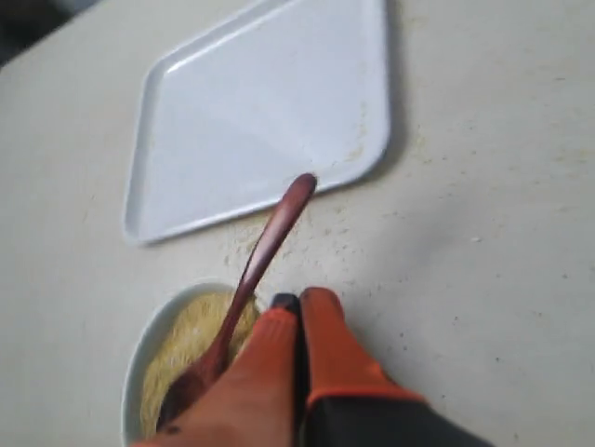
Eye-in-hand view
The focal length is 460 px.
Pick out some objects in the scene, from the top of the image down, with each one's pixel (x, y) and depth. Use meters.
white tray: [278, 91], 0.368 m
white bowl: [157, 330], 0.295 m
brown wooden spoon: [201, 374], 0.269 m

